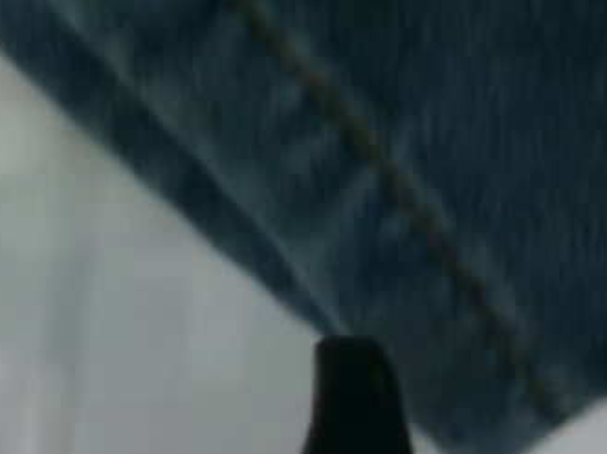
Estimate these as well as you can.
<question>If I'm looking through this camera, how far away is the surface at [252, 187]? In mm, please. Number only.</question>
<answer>146</answer>
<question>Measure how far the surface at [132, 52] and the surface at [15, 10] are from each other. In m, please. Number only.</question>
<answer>0.016</answer>
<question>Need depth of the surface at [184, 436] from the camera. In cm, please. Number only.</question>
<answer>17.3</answer>
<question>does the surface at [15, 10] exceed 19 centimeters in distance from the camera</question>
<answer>no</answer>
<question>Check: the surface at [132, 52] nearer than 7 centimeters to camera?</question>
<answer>no</answer>
